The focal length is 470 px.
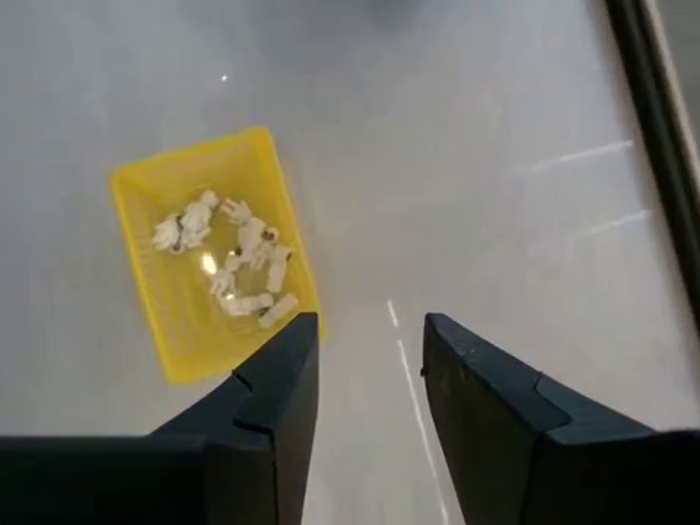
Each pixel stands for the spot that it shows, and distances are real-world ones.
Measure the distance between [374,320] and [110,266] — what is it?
21.2cm

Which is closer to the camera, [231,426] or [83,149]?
[231,426]

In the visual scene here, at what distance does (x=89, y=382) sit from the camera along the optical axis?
1.201ft

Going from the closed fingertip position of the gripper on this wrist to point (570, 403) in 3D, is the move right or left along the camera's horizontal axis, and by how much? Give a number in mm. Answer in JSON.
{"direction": "right", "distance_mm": 24}

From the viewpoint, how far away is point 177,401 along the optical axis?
1.217 feet

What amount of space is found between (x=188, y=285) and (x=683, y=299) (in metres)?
0.403

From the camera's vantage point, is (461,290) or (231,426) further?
(461,290)

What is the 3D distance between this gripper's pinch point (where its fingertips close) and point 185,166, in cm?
26.8

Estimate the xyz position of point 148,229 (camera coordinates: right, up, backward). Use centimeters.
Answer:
(-14.6, 2.4, -34.1)

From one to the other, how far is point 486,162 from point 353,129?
110 mm

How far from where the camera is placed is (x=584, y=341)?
1.296 feet

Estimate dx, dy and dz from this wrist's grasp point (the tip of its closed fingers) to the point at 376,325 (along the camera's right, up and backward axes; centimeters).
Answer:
(1.4, -3.2, -27.3)

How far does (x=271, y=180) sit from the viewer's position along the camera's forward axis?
344 mm

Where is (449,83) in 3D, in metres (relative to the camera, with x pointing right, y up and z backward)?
(0.080, 0.144, -0.386)

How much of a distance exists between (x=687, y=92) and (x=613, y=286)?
47.08 inches

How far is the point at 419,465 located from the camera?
0.386 metres

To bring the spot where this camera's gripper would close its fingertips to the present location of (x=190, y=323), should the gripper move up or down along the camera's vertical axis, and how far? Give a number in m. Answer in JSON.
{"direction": "down", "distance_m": 0.028}

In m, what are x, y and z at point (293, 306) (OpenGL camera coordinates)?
(-0.043, -0.034, -0.365)

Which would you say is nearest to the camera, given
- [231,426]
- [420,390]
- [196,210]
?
[231,426]

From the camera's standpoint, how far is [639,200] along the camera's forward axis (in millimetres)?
398

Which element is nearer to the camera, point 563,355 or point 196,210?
point 196,210

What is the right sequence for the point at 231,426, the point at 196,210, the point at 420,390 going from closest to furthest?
the point at 231,426 → the point at 196,210 → the point at 420,390

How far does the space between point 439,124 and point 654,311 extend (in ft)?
0.771

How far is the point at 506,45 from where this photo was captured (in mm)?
390

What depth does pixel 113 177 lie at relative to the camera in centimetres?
31.3

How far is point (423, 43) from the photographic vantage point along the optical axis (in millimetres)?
385
